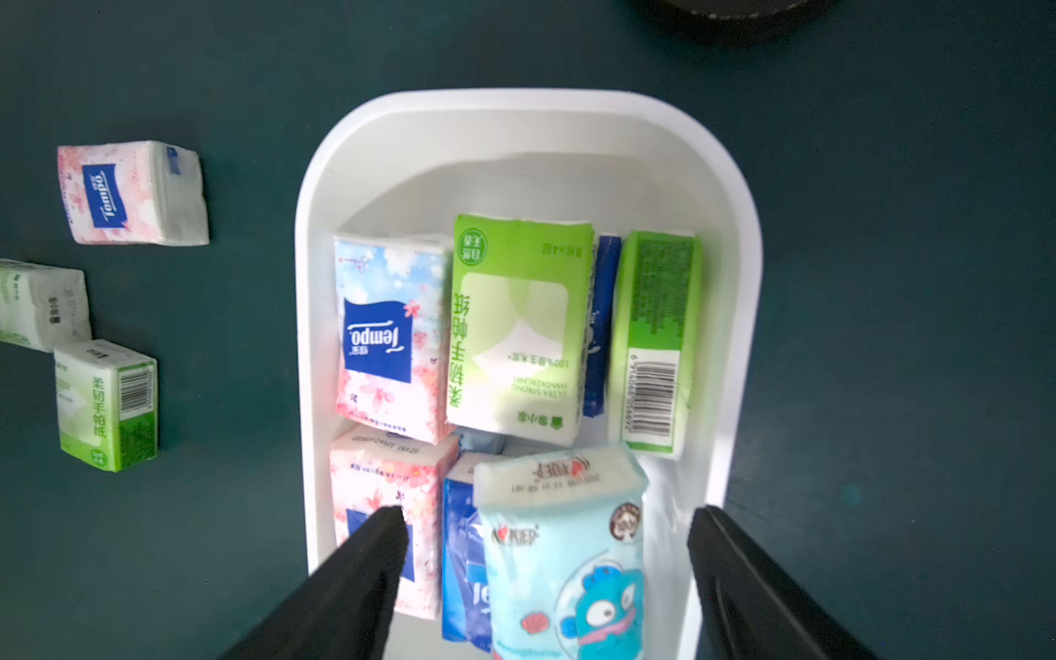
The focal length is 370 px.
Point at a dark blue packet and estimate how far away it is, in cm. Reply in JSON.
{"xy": [603, 320], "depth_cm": 14.4}
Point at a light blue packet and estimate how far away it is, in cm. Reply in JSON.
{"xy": [565, 559], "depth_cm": 11.9}
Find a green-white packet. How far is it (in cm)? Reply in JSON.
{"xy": [521, 325], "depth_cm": 13.6}
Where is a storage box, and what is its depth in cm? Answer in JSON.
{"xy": [515, 108], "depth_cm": 12.6}
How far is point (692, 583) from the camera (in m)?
0.130
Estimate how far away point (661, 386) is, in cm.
13.7
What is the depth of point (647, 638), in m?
0.163
